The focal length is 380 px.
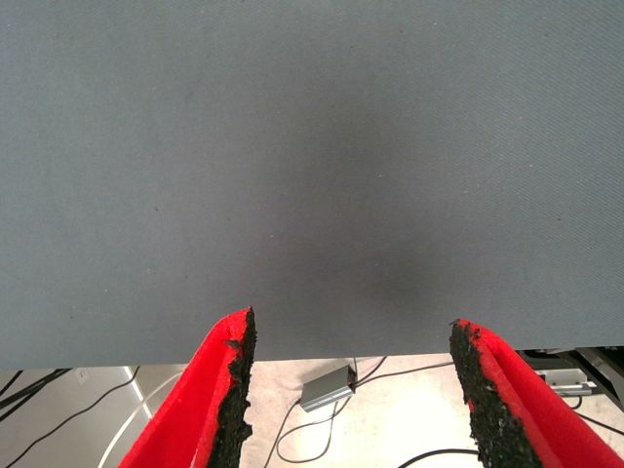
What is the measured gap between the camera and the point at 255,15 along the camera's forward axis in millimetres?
158

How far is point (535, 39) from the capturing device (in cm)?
15.2

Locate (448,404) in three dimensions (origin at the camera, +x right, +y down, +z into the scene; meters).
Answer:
(0.526, 0.671, 1.537)

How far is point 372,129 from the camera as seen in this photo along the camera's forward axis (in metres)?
0.173

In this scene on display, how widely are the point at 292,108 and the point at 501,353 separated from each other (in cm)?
13.5

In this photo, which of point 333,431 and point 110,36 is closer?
point 110,36

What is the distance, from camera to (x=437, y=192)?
18.3 cm

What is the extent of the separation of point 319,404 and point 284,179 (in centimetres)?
142.9

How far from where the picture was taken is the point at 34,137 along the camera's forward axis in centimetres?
19.2

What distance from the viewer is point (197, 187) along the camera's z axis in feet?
0.638

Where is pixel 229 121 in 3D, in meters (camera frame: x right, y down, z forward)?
(-0.042, -0.055, 0.178)

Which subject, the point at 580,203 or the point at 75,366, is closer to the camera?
the point at 580,203

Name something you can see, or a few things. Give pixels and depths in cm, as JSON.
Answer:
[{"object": "floor", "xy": [385, 415], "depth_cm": 160.5}]

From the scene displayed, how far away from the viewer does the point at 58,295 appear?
23.4 cm

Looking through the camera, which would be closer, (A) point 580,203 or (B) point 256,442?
(A) point 580,203

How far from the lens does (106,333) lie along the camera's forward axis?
0.242 metres

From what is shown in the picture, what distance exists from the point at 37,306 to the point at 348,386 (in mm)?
1320
